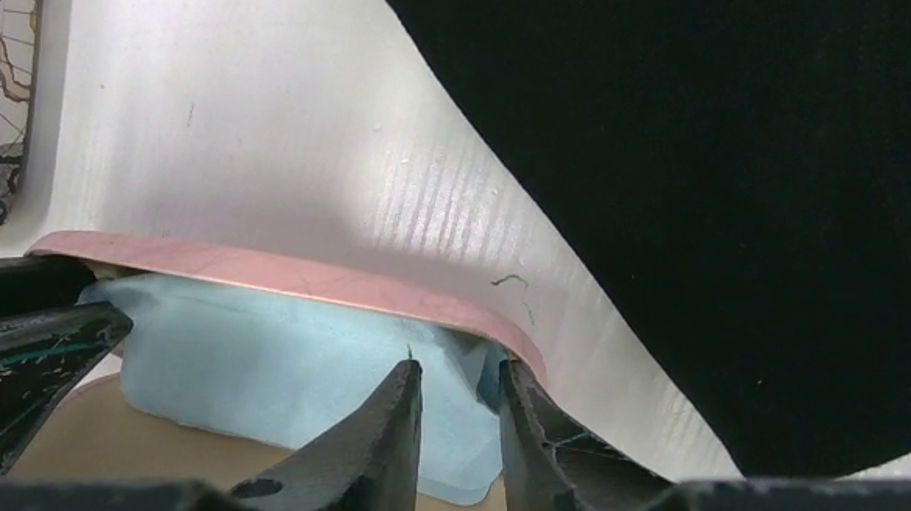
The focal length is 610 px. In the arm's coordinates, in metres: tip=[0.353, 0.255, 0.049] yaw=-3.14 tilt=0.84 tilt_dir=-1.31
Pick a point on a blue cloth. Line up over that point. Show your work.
Blue cloth: pixel (223, 359)
Spot straight below the gripper: (473, 361)
Gap right in the picture ~ -0.080 m
Gap up in the picture ~ -0.004 m
Picture right, in the arm's axes = (cos(yaw), sin(yaw)) = (cos(-3.14), sin(-3.14)) = (-1.000, -0.002)
Picture up, in the arm's axes = (-sin(yaw), cos(yaw)) = (0.002, -1.000)
Move = gap right * picture right + gap up * picture up = -0.080 * (-1.000, -0.002) + (-0.004) * (0.002, -1.000) = (0.080, 0.004) m
Target = tip + move = (0.353, 0.255) + (0.080, 0.004) = (0.433, 0.259) m
Distance to move = sqrt(0.080**2 + 0.004**2) = 0.080 m
Already lined up (within 0.02 m)? 0.080 >= 0.02, so no
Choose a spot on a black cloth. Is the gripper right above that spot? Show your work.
Black cloth: pixel (726, 105)
Spot straight below the gripper: (473, 361)
Gap right in the picture ~ 0.061 m
Gap up in the picture ~ 0.064 m
Picture right, in the arm's axes = (cos(yaw), sin(yaw)) = (cos(-3.14), sin(-3.14)) = (-1.000, -0.002)
Picture up, in the arm's axes = (-sin(yaw), cos(yaw)) = (0.002, -1.000)
Move = gap right * picture right + gap up * picture up = 0.061 * (-1.000, -0.002) + 0.064 * (0.002, -1.000) = (-0.061, -0.064) m
Target = tip + move = (0.353, 0.255) + (-0.061, -0.064) = (0.292, 0.191) m
Distance to move = sqrt((-0.061)**2 + (-0.064)**2) = 0.088 m
Lined up (within 0.02 m)? 0.088 >= 0.02, so no
